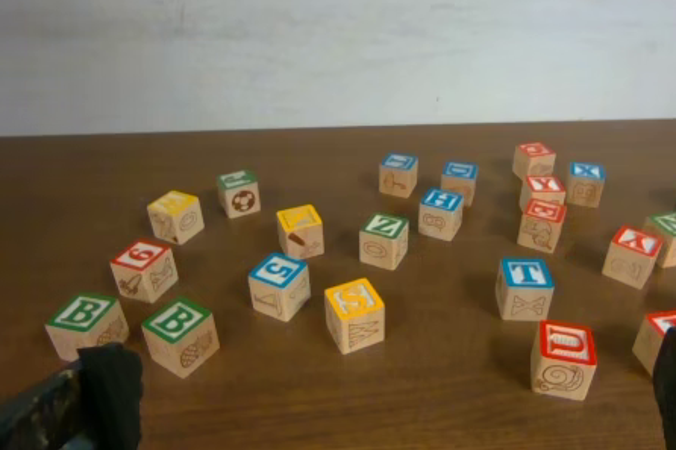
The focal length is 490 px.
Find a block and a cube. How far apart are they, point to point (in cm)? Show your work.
Block: pixel (87, 326), depth ~ 28.9 cm
Cube: pixel (178, 329), depth ~ 28.9 cm
Offset in the image plane ~ 5.4 cm
Depth offset = 28.9 - 28.9 = 0.0 cm
Total distance = sqrt(offset in the image plane**2 + depth offset**2) = sqrt(5.4**2 + 0.0**2) = 5.4 cm
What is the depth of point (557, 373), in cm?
27.7
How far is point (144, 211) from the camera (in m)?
0.45
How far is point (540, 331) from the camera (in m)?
0.29
